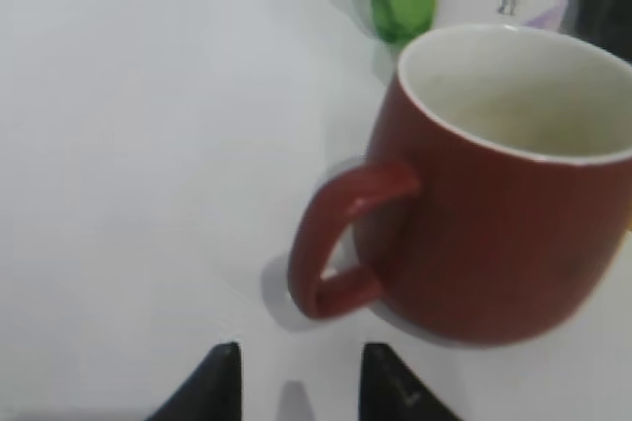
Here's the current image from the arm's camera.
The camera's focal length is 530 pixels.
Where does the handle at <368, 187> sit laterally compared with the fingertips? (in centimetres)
Right by 2.0 cm.
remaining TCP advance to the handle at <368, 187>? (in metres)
~0.045 m.
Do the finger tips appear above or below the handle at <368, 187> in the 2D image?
Below.
